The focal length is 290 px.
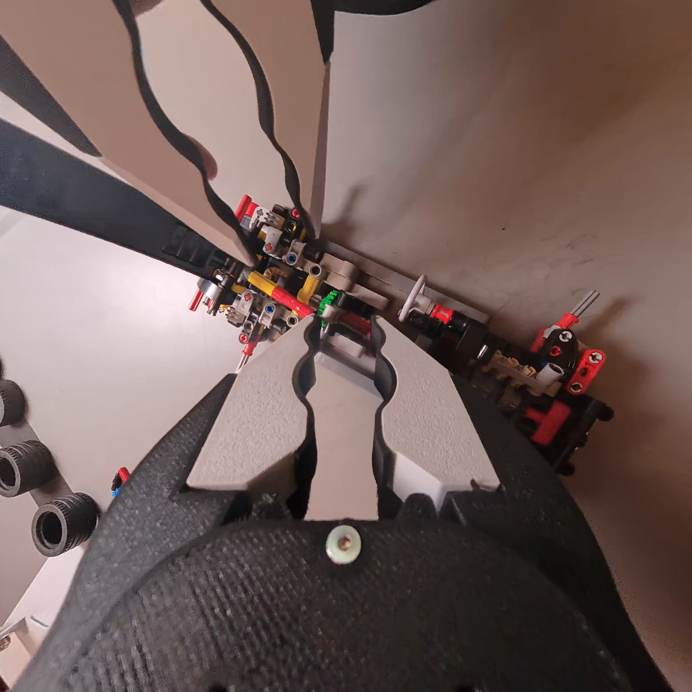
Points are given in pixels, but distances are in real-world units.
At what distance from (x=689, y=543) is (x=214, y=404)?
0.815 ft

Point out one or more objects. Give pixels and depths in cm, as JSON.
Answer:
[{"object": "desk", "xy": [524, 149], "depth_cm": 16.0}, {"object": "lego chassis", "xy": [374, 300], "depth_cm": 17.4}, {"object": "green gear", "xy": [329, 300], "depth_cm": 16.1}]

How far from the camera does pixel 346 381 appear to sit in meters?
0.20

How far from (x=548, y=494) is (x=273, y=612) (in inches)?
2.26

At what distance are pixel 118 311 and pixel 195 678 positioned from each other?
26.7cm

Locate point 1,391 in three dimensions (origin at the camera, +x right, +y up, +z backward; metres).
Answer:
(-0.304, -0.040, -0.256)

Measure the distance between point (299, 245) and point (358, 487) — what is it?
0.16 m

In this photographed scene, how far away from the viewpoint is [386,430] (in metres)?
0.08

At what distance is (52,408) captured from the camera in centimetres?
26.0

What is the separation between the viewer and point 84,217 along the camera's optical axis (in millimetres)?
106

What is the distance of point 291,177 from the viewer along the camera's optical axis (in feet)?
0.37

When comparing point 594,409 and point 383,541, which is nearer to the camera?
point 383,541

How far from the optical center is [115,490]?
0.802 feet

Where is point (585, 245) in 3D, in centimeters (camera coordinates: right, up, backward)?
(12.9, 5.4, -15.6)

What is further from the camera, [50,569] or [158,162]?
[50,569]

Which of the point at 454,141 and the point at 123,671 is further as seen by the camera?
the point at 454,141

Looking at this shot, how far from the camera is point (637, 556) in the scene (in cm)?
16.1

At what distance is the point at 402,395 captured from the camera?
0.287 ft
